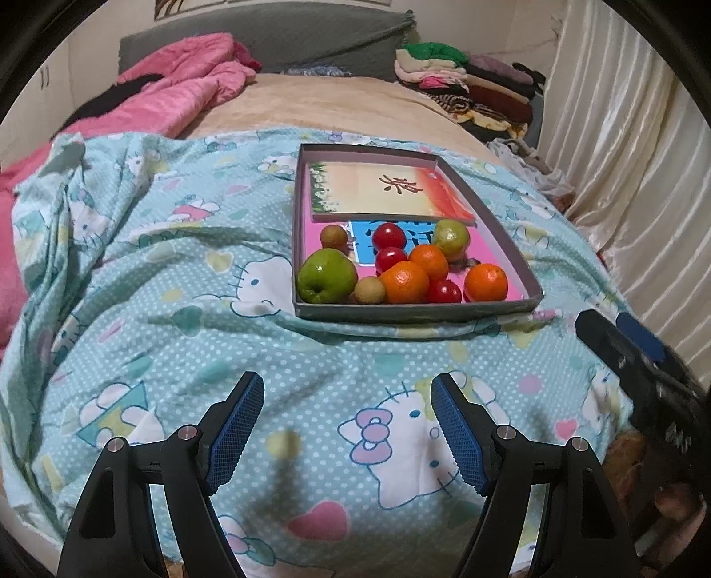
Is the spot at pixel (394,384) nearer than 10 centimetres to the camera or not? no
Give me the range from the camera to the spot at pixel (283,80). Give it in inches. 40.0 inches
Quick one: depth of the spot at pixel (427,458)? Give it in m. 0.155 metres
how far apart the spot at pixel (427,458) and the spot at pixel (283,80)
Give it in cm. 155.3 centimetres
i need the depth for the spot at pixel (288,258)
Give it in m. 0.243 metres
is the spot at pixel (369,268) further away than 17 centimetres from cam yes
